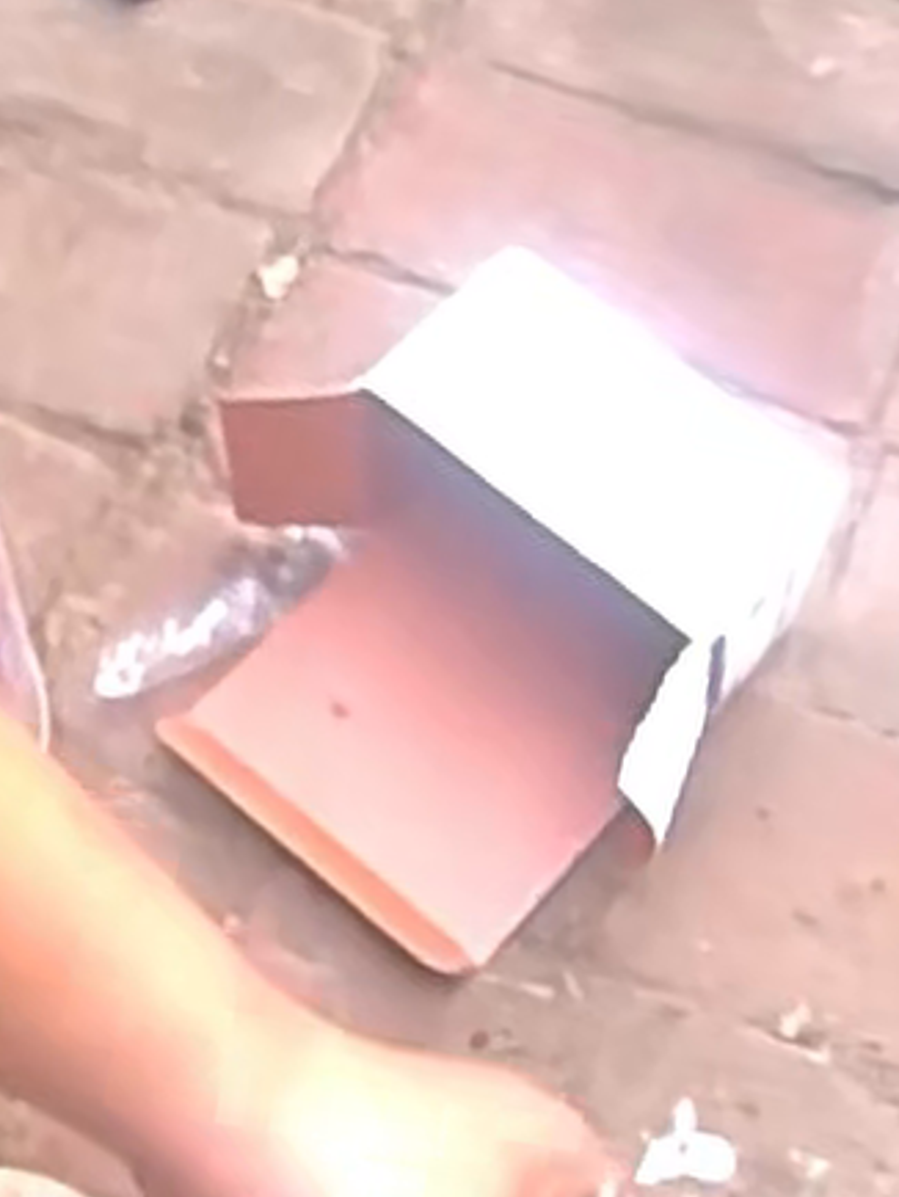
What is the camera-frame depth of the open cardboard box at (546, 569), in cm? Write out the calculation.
Edges: (639, 323), (300, 866)
Physical size parallel to the image plane ~ 21.6 cm
Apparent size = sqrt((639 - 300)**2 + (866 - 323)**2) = 640 px
Focal length ~ 2070 px
Distance from the camera = focal length * physical size / apparent size = 2070 * 21.6 / 640 = 69.9 cm
